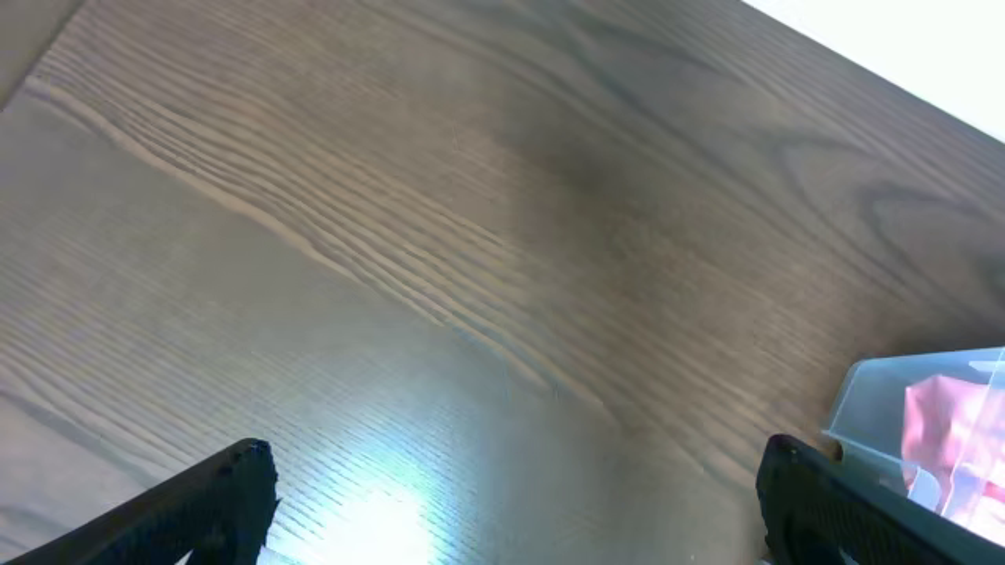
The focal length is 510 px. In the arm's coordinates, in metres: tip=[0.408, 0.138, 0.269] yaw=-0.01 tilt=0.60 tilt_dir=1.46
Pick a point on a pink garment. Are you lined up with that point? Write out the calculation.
Pink garment: at (953, 408)
Going straight down, the gripper lands at: (475, 383)
Gap right in the picture ≈ 0.302 m
Gap up in the picture ≈ -0.009 m
Picture right, in the arm's axes = (cos(yaw), sin(yaw)) = (cos(-0.01), sin(-0.01)) = (1.000, -0.010)
Picture up, in the arm's axes = (-sin(yaw), cos(yaw)) = (0.010, 1.000)
Move = gap right × picture right + gap up × picture up = 0.302 × (1.000, -0.010) + (-0.009) × (0.010, 1.000) = (0.302, -0.012) m
Goal = tip + move = (0.408, 0.138) + (0.302, -0.012) = (0.710, 0.126) m
Distance to move = √(0.302² + (-0.012)²) = 0.302 m
Lined up (within 0.02 m)? 0.302 ≥ 0.02, so no
